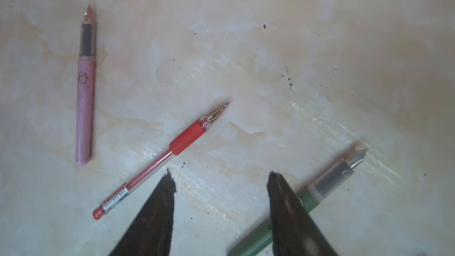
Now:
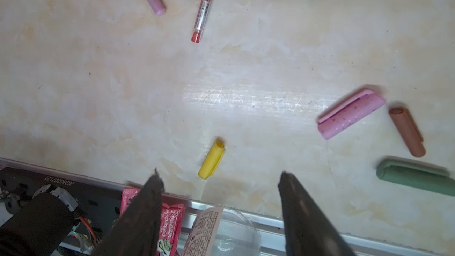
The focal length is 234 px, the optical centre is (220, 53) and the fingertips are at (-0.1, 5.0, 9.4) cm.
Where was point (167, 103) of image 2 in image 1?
[34, 249]
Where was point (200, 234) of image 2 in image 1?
out of view
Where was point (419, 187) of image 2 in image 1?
out of view
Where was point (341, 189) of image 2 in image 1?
out of view
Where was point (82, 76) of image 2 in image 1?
out of view
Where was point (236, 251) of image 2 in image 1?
out of view
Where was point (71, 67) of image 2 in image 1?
out of view
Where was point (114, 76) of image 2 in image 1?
[2, 178]
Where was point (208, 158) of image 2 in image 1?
out of view
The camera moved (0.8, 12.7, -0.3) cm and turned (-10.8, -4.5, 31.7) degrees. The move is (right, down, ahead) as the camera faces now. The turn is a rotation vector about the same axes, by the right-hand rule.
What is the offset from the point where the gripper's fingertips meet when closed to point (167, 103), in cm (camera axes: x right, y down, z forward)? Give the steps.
Match in image 1: (34, 249)
Lens distortion: small
With the camera's turn undone = (34, 249) rotated by (10.8, 4.5, -31.7) degrees = (180, 229)
Disparity in y = 229 - 103 = 126 px
Pixels from centre = 229 - 53 = 176 px
Depth = (focal length · move down - pixels from centre · move ahead) / disparity = (234 · 12.7 - 176 · (-0.3)) / 126 = (2971.8 - (-52.8)) / 126 = 3024.6 / 126 = 24.0 cm
Right of the camera ≈ -5.5 cm
Down from the camera ≈ 4.9 cm
Offset = (right, down, depth) - fingertips = (-5.5, 4.9, 24.0) - (-0.1, 5.0, 9.4) = (-5.4, -0.1, 14.6) cm
Between the fingers? no
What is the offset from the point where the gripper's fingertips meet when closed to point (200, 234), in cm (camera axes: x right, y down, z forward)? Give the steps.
Match in image 1: out of view, so can't triangulate
Estimated depth ≈ 23.4 cm
Right of the camera ≈ -2.0 cm
Down from the camera ≈ 17.1 cm
Offset = (right, down, depth) - fingertips = (-2.0, 17.1, 23.4) - (-0.1, 5.0, 9.4) = (-1.9, 12.1, 14.0) cm
Between the fingers? no
